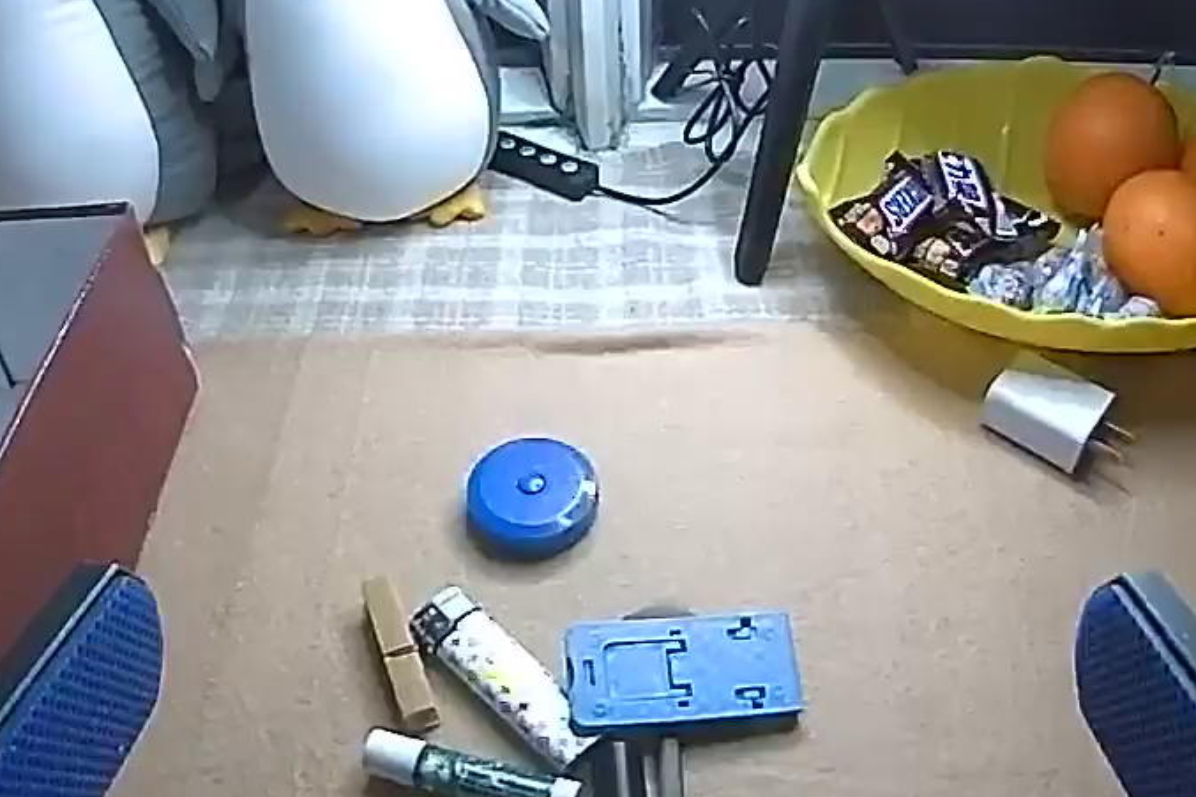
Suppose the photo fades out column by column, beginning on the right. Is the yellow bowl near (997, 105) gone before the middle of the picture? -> Yes.
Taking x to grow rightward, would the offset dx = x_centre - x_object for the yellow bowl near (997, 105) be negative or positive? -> Negative.
